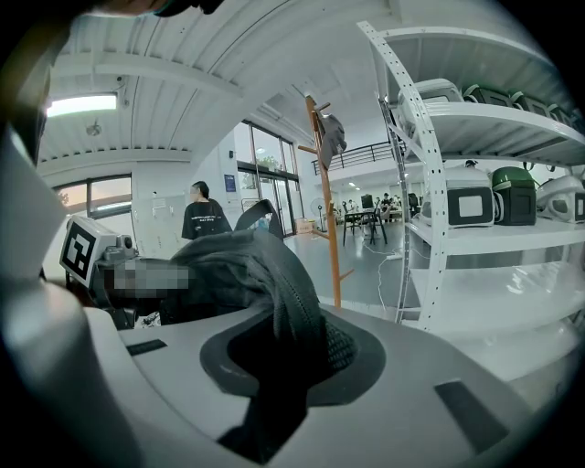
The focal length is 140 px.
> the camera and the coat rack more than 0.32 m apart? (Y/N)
Y.
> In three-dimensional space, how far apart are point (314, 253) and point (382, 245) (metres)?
Around 1.47 m, point to point.
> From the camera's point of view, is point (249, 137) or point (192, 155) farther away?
My answer is point (249, 137).
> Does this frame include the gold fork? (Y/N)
N.
